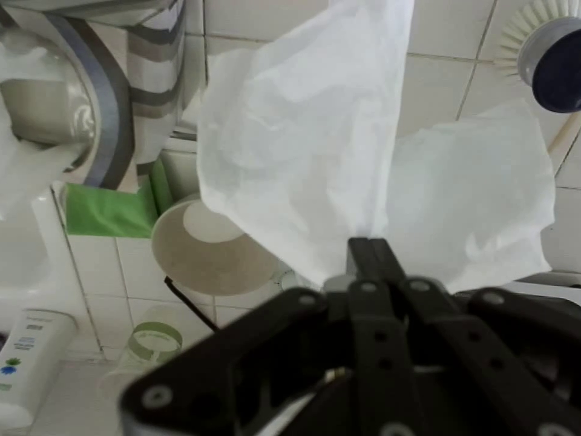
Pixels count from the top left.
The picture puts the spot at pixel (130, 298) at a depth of 0.575 m.
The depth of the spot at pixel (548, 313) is 0.114 m.
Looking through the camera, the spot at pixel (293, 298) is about 0.119 m away.
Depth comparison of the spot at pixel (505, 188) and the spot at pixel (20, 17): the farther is the spot at pixel (20, 17).
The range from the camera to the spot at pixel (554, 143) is 0.405 m.
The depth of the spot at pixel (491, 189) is 0.174 m.
